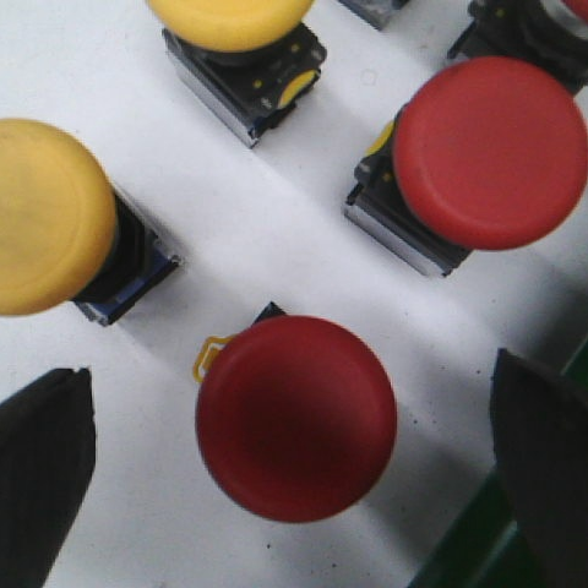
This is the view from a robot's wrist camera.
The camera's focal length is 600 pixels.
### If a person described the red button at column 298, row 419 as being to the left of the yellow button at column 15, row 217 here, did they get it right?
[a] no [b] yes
a

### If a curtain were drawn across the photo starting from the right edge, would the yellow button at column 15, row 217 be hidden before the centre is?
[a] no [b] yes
a

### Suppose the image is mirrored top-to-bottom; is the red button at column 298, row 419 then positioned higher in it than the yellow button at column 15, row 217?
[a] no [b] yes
b

